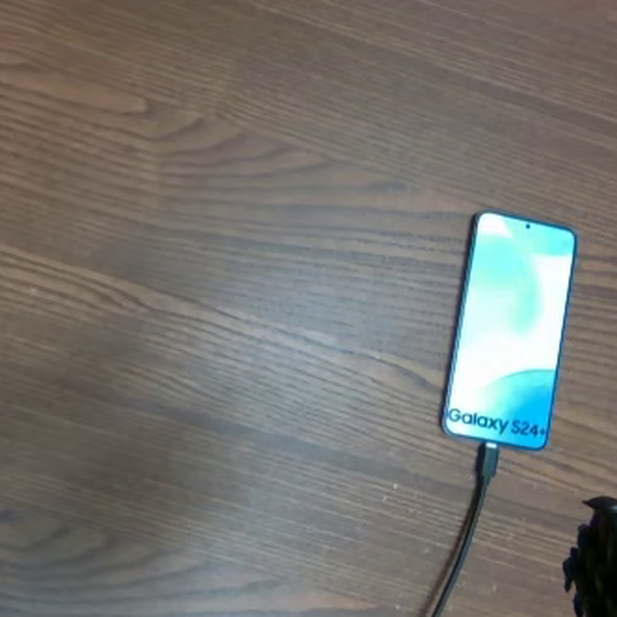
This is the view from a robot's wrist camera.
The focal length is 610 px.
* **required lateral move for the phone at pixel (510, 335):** Right.
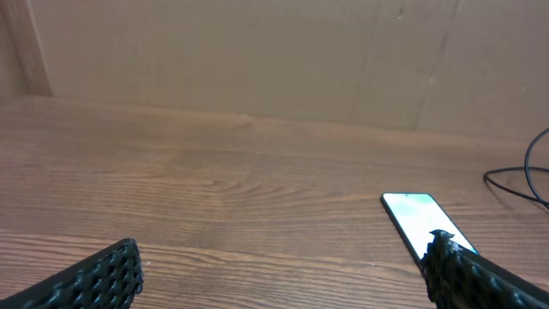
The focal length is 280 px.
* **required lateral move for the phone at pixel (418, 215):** Right.
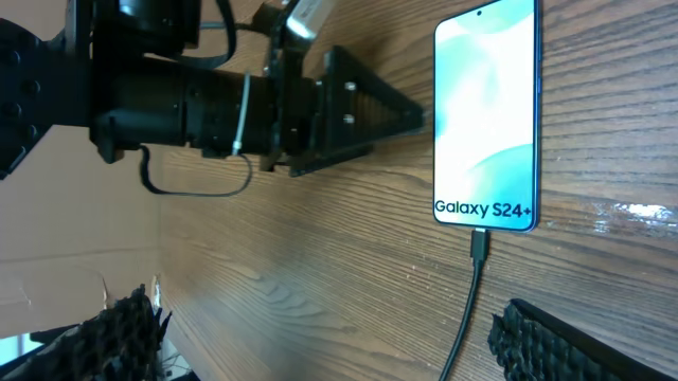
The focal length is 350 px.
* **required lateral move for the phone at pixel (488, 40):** Right.
